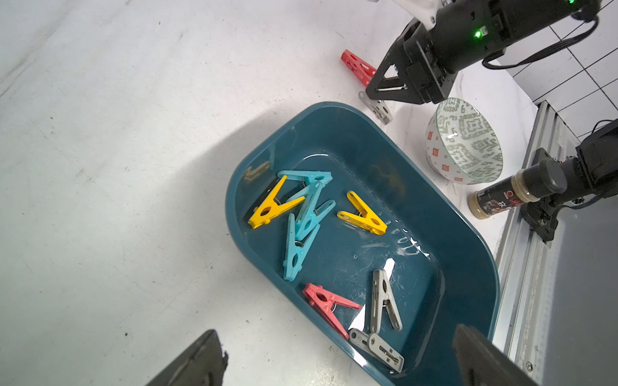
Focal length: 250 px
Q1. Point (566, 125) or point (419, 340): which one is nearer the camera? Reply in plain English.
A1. That's point (419, 340).

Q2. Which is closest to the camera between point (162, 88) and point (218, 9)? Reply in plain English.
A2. Point (162, 88).

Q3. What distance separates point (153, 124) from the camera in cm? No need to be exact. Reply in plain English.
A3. 23 cm from the camera.

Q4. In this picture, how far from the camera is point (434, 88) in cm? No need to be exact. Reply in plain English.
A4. Roughly 23 cm.

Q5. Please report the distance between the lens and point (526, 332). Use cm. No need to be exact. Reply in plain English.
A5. 30 cm.

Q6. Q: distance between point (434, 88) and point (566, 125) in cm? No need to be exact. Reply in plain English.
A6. It comes to 65 cm.

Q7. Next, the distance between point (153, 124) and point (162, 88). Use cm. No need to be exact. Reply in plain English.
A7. About 4 cm.

